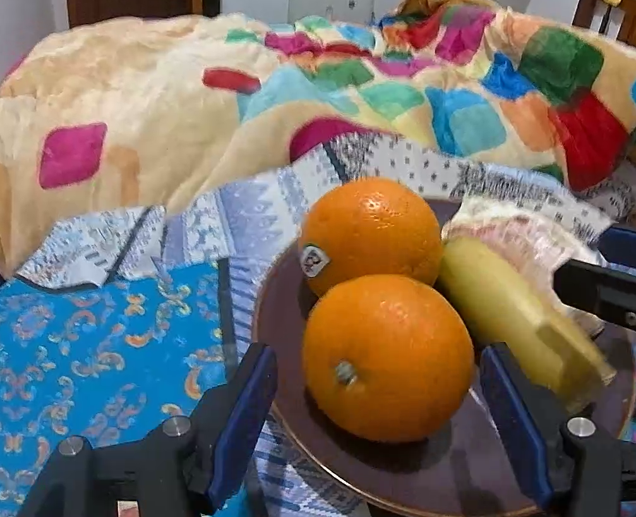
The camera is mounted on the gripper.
**Can you tell me which is farther away, pixel (x=410, y=303) or pixel (x=86, y=174)?**
It would be pixel (x=86, y=174).

**Between pixel (x=477, y=257) and pixel (x=213, y=256), what's closest to the camera?**
Should be pixel (x=477, y=257).

**Could you estimate how far pixel (x=459, y=334) is from the camera? Roughly is fine.**
Estimated at 13 centimeters.

